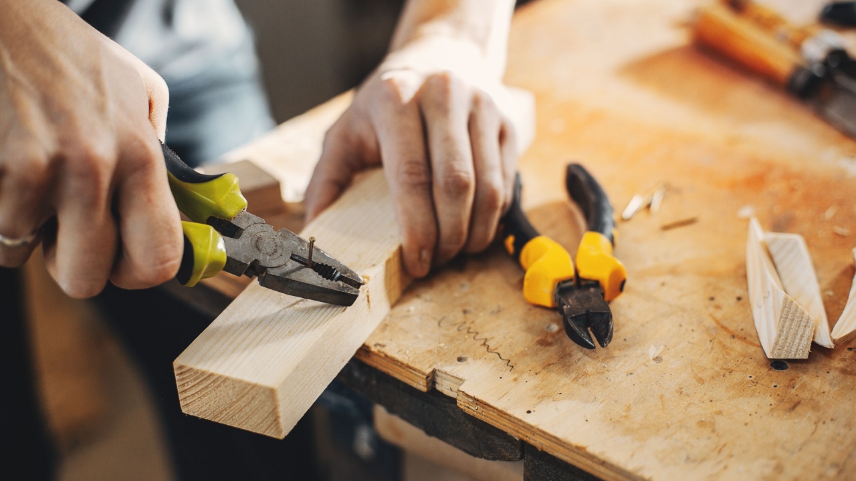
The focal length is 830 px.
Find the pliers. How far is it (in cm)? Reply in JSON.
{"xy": [248, 241], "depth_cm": 44.2}
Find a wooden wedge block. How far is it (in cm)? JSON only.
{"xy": [774, 304], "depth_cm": 47.7}
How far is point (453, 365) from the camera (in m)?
0.475
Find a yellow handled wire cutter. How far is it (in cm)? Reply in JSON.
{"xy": [560, 268], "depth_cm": 50.2}
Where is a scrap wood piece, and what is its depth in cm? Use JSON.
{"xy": [296, 331], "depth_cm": 45.2}
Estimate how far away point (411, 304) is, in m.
0.526
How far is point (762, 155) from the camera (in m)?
0.670
